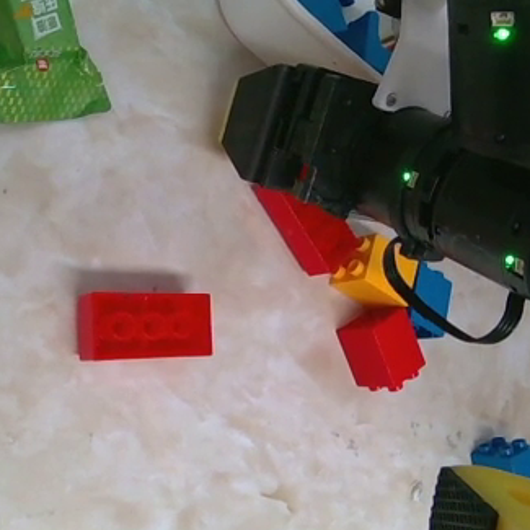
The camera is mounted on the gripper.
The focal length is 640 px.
Question: Tell me the width of the red lego at 123,326 in the real world.
Answer: 30 mm

Question: How long is the red lego at 123,326 in actual size?
Answer: 67 mm

Question: how far between the red lego at 123,326 and the green packet at 39,75
Answer: 127 mm

